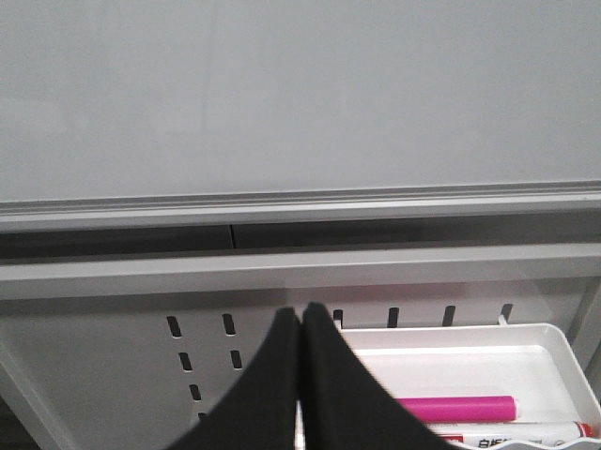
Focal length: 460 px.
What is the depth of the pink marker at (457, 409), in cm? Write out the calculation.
True span ~ 1.6 cm
Opposite edges: (457, 396), (457, 422)
Span in pixels = 422 - 396 = 26 px
Distance from the camera = focal length * true span / span in pixels = 460 * 1.6 / 26 = 28.3 cm
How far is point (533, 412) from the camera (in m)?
0.30
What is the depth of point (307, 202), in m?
0.27
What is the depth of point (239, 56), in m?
0.23
